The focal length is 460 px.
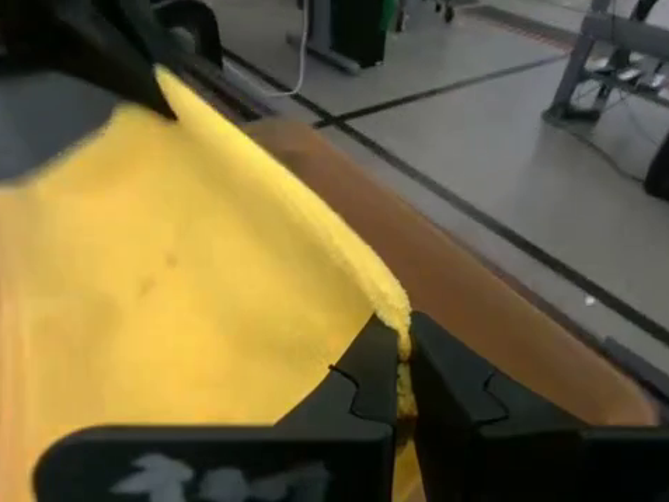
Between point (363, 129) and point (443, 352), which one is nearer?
point (443, 352)

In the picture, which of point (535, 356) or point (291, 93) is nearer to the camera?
point (535, 356)

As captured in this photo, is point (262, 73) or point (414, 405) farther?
point (262, 73)

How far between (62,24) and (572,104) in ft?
8.281

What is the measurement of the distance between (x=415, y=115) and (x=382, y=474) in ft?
7.409

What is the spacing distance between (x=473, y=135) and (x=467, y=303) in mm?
2064

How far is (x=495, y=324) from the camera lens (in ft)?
0.603

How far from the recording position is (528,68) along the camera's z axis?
9.028ft

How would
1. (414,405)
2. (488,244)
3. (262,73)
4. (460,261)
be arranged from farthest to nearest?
(262,73), (488,244), (460,261), (414,405)

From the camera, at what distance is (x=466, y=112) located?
7.343ft

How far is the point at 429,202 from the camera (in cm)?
169.2

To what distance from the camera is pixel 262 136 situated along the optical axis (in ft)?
0.911

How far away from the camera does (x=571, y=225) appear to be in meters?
1.685

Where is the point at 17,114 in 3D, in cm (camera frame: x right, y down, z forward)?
(-22.8, -9.8, 33.4)

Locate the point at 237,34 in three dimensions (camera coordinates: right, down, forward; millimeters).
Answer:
(-548, -1233, 2601)

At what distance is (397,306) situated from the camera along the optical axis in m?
0.105

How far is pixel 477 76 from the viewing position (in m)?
2.552

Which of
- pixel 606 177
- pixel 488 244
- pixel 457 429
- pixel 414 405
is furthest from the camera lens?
pixel 606 177

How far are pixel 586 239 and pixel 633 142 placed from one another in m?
0.879

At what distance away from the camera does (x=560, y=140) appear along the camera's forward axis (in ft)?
6.969

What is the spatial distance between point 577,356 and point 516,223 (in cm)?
161.5

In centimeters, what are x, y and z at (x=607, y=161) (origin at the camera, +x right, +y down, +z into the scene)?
(126.5, -41.2, 203.2)

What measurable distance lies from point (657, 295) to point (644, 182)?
0.712 m
